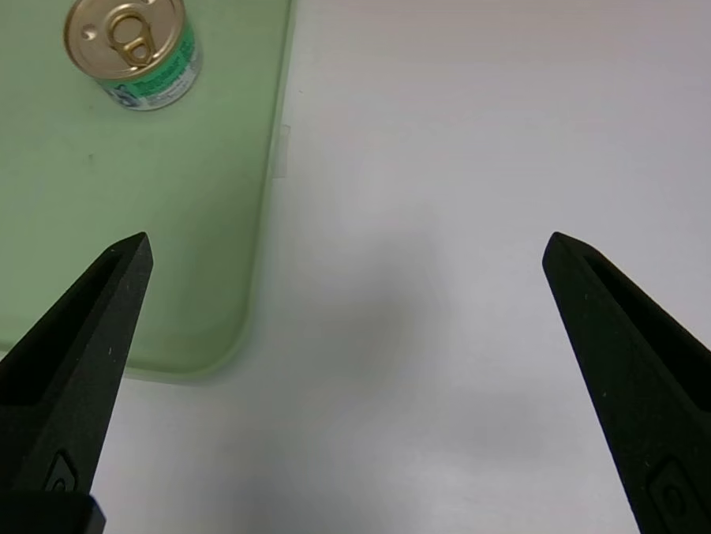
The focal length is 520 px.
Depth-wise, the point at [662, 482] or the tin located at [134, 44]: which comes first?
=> the point at [662, 482]
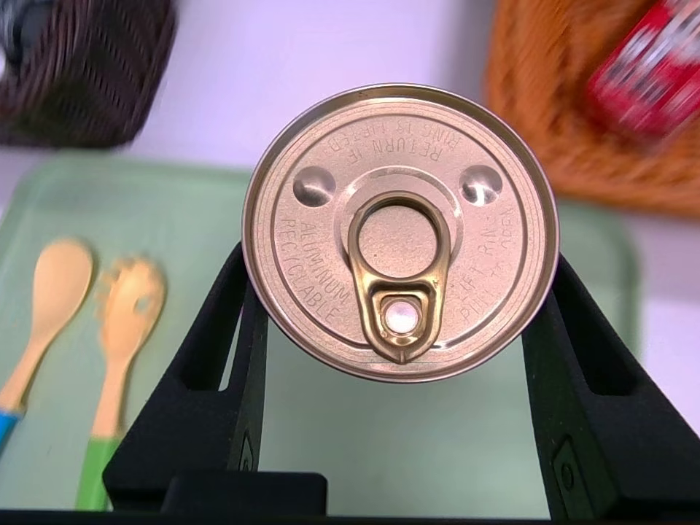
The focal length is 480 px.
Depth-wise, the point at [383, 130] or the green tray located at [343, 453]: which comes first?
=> the point at [383, 130]
